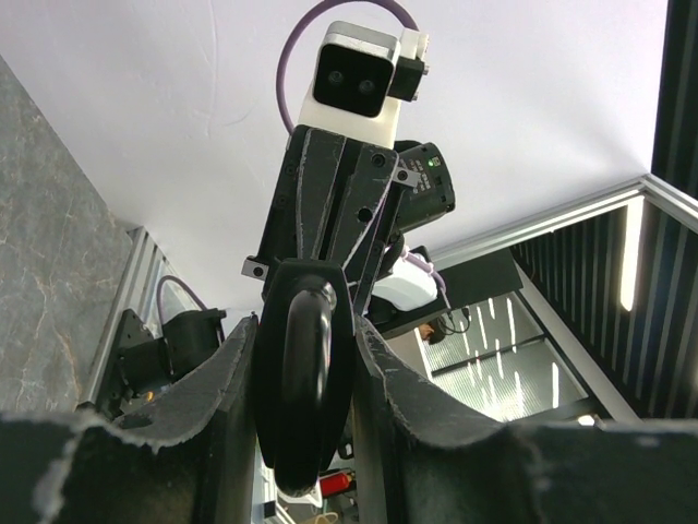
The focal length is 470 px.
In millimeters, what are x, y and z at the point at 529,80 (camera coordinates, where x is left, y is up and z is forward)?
(-293, 297, 794)

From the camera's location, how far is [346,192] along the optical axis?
0.26 m

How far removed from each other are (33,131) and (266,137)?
13.07 inches

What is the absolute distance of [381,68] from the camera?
0.26 metres

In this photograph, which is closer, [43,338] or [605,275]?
[43,338]

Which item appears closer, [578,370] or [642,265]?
[642,265]

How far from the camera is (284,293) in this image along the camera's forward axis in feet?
0.38

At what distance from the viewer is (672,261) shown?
299.2 cm

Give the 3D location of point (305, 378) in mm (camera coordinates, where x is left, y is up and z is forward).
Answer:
(10, -25, 103)

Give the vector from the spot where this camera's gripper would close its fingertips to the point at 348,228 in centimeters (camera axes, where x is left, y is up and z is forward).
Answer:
(-1.3, 3.6, 9.9)

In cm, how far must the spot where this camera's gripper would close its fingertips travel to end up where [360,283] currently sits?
12.5

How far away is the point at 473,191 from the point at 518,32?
27.9 cm

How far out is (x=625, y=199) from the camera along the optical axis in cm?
97.3

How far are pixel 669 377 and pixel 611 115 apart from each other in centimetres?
319.9

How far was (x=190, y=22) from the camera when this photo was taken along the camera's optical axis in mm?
644

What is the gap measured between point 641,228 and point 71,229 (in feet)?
11.15

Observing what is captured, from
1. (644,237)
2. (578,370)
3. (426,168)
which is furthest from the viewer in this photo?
(578,370)

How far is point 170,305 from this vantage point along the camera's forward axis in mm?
814

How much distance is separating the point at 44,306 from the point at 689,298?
339.8cm

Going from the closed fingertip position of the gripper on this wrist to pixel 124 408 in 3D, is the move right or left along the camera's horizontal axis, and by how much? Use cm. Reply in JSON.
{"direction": "left", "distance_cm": 26.3}

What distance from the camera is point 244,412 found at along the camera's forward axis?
0.09m

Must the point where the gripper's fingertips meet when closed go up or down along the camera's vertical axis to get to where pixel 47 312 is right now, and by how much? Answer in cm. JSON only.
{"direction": "down", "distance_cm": 3.7}

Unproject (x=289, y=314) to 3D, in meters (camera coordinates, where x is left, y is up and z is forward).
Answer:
(0.014, -0.012, 0.110)

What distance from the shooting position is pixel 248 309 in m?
0.99

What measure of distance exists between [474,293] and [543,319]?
3.77 m

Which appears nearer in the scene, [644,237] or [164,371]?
[164,371]

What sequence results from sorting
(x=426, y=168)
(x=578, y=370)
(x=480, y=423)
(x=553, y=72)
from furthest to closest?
1. (x=578, y=370)
2. (x=553, y=72)
3. (x=426, y=168)
4. (x=480, y=423)
